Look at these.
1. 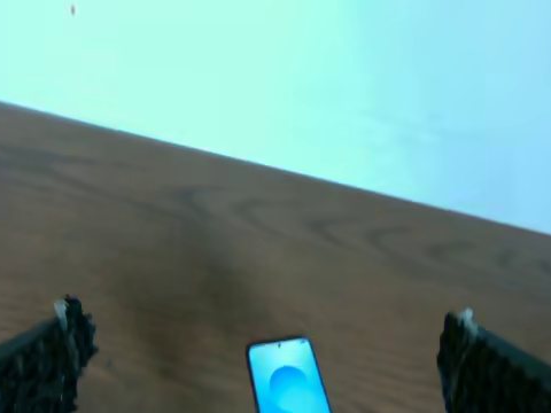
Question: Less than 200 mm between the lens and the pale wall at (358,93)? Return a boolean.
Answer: False

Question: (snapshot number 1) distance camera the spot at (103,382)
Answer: I'd say 342 mm.

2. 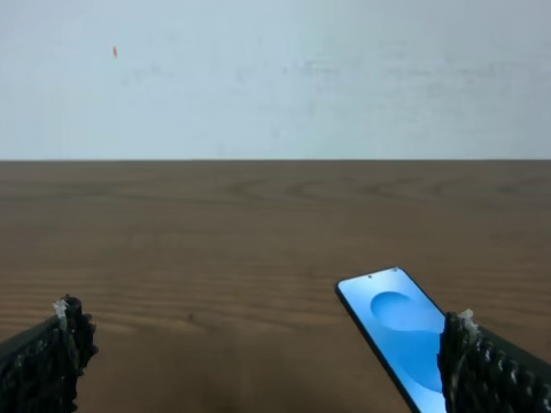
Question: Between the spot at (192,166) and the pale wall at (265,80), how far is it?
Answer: It's about 176 mm.

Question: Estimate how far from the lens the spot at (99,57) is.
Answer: It's 530 mm away.

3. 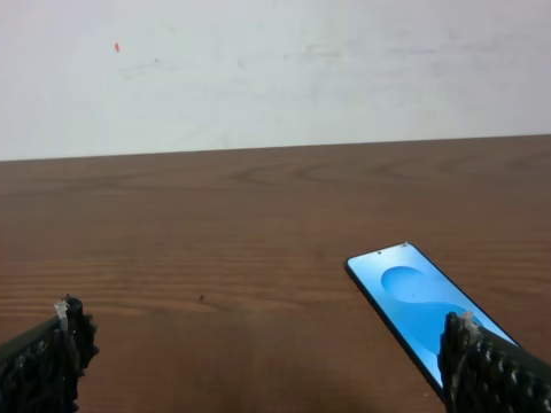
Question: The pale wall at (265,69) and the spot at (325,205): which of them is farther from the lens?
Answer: The pale wall at (265,69) sits farther back.

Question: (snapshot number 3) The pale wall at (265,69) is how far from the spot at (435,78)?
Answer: About 258 mm, straight-line.

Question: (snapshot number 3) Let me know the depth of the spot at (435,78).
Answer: 568 mm from the camera.

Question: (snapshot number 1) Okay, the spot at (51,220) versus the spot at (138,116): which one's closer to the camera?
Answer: I'd say the spot at (51,220).

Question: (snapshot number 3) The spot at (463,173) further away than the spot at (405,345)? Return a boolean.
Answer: True

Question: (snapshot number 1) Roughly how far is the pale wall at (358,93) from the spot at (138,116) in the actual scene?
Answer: Best guess: 318 mm.

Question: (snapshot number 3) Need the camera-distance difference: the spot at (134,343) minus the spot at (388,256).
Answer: Approximately -68 mm.

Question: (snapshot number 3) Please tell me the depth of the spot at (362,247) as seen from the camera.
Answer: Around 385 mm.

